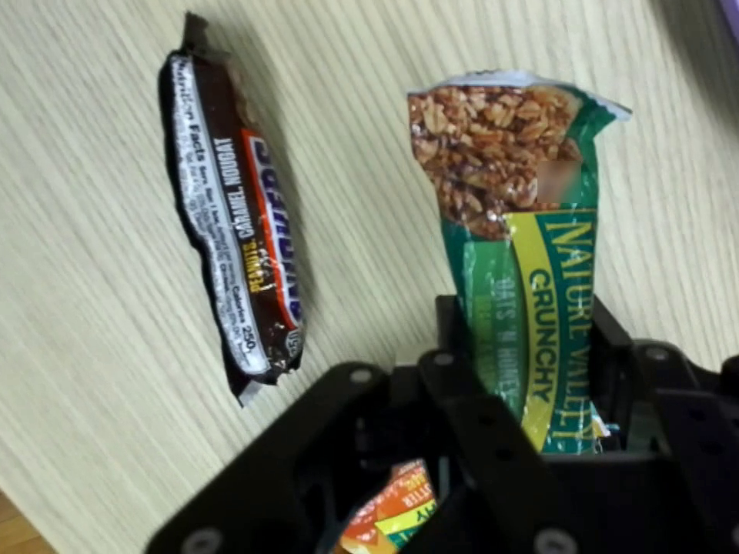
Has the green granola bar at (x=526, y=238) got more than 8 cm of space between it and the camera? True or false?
true

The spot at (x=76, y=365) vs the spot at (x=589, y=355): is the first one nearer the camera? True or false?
false

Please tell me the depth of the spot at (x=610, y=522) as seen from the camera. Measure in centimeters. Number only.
7.8

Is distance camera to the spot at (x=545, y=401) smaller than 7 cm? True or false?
false

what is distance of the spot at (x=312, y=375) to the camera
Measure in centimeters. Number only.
24.9

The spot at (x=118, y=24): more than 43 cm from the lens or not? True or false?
false

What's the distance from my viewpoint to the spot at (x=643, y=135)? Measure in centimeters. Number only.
21.2

